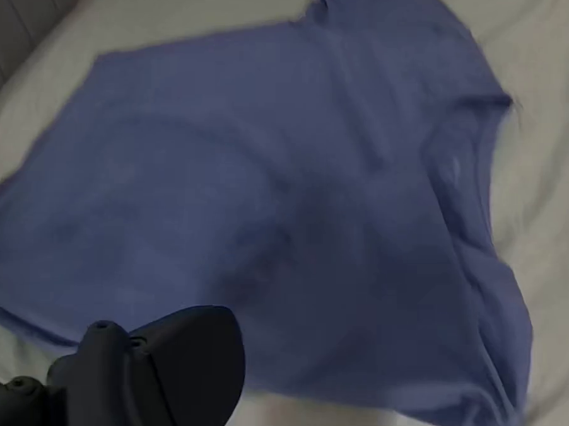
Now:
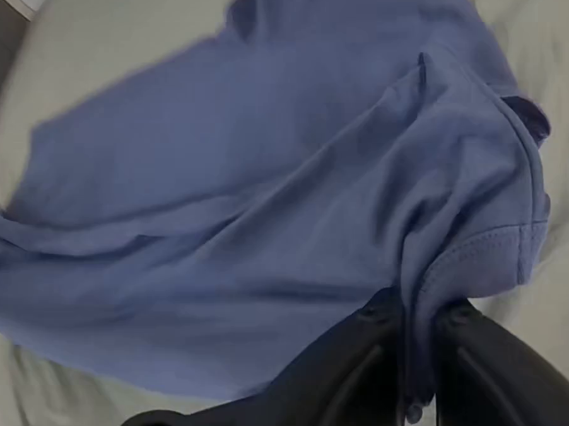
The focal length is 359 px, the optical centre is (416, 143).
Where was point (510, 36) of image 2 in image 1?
[488, 50]
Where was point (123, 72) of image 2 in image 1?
[207, 37]
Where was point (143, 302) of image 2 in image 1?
[202, 170]
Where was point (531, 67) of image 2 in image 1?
[499, 65]
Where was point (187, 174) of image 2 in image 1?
[265, 94]
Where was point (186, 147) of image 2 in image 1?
[266, 80]
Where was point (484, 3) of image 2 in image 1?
[475, 32]
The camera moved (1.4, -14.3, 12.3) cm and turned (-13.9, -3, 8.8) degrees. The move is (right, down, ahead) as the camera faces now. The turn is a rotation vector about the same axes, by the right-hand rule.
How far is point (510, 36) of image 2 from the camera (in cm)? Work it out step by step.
Match in image 1: (488, 50)
Lens distortion: small
Corrected for the turn = (488, 50) rotated by (13.9, 3, -8.8) degrees = (492, -66)
Disparity in y = -66 - 36 = -102 px
Pixels from centre = -66 - 143 = -209 px
Depth = (focal length × move down - pixels from centre × move ahead) / disparity = (359 × (-14.3) - (-209) × 12.3) / (-102) = (-5133.7 - (-2570.7)) / (-102) = -2563 / (-102) = 25.1 cm
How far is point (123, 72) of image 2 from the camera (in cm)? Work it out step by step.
Match in image 1: (207, 37)
Lens distortion: too large to triangulate
Estimated depth ≈ 32.3 cm
